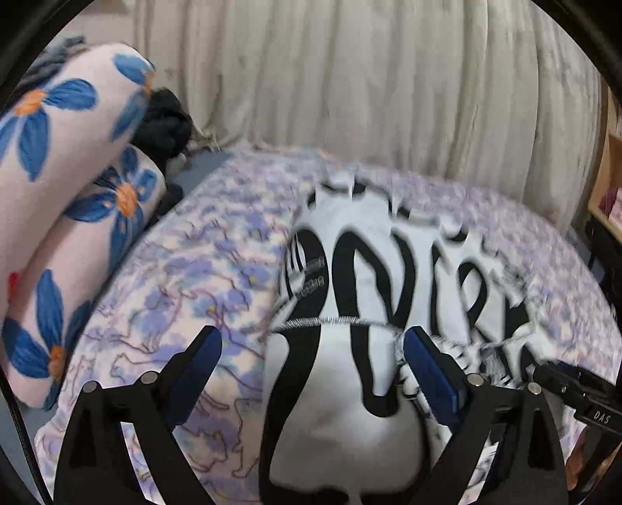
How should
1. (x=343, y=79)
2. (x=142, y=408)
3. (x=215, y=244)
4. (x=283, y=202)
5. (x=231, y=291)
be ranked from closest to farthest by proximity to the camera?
(x=142, y=408), (x=231, y=291), (x=215, y=244), (x=283, y=202), (x=343, y=79)

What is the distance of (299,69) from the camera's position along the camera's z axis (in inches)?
25.05

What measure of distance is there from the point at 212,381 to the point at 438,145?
3.345 ft

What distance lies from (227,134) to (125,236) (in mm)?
642

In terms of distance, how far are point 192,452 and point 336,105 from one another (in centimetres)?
97.4

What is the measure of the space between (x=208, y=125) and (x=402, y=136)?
29.26 inches

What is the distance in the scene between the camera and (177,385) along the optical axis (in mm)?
62

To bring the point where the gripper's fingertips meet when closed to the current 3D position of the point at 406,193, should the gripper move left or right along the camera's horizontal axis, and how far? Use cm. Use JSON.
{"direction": "right", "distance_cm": 27.1}

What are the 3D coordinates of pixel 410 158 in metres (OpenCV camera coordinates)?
(0.402, -0.421, 0.827)

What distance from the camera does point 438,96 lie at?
634mm

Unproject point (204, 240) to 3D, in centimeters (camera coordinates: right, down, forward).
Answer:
(-17.5, -3.9, 36.8)

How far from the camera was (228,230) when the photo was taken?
394mm

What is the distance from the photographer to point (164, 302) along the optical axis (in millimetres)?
270

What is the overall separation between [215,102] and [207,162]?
27.1 centimetres

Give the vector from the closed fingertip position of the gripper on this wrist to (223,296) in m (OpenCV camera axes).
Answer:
(-0.112, 0.008, 0.162)

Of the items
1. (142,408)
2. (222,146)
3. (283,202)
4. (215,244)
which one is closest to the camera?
(142,408)

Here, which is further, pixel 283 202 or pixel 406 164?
pixel 406 164

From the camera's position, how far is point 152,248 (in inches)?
13.25

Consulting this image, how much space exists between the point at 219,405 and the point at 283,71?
36.85 inches

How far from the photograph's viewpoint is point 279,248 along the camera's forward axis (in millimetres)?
372

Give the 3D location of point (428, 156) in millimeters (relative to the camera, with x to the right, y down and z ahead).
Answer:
(476, -432, 807)

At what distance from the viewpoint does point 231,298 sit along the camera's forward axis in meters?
0.292

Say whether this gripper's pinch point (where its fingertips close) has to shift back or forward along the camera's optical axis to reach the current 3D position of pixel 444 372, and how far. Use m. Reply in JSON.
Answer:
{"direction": "back", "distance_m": 0.061}

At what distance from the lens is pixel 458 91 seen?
1.941 feet

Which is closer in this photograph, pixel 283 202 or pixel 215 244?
pixel 215 244

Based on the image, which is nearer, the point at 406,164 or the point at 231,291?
the point at 231,291

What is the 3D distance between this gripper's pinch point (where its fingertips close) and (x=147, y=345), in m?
0.222
